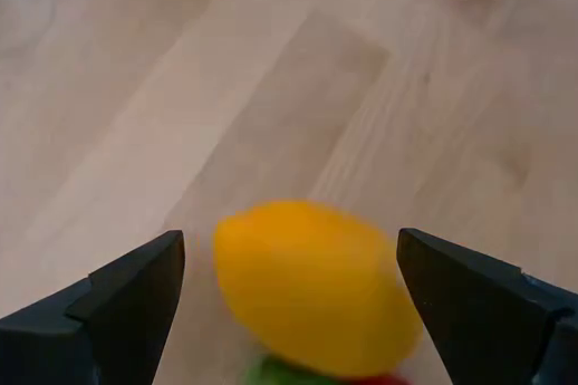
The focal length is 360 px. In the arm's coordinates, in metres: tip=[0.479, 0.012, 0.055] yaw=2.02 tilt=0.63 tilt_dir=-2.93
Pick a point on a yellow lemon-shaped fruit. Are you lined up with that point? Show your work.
Yellow lemon-shaped fruit: at (315, 285)
Going straight down, the gripper lands at: (286, 252)
Offset right in the image: about 0.010 m
Offset up in the image: about -0.010 m
Image right, in the arm's axes = (cos(yaw), sin(yaw)) = (cos(2.02), sin(2.02)) = (-0.434, 0.901)
Image up, in the arm's axes = (-sin(yaw), cos(yaw)) = (-0.901, -0.434)
Move = offset right * image right + offset up * image up = 0.010 * (-0.434, 0.901) + (-0.010) * (-0.901, -0.434) = (0.005, 0.013) m
Goal = tip + move = (0.479, 0.012) + (0.005, 0.013) = (0.484, 0.025) m
Distance to move = sqrt(0.005^2 + 0.013^2) = 0.014 m
Lined up (within 0.02 m)? 0.014 < 0.02, so yes
